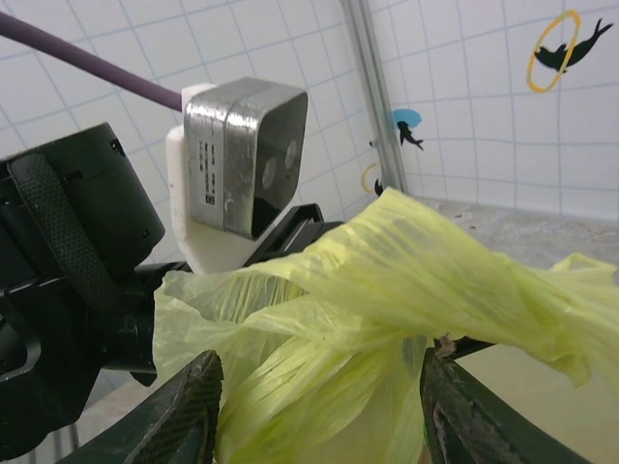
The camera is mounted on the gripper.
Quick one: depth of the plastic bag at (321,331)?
92 mm
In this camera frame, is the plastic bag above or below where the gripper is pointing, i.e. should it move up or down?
Up
